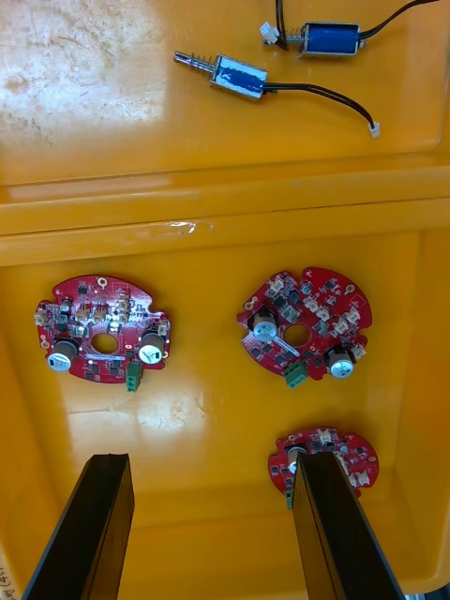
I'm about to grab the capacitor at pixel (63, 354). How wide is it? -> 14 mm
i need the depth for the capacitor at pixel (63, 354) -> 245 mm
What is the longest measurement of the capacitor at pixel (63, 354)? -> 21 mm
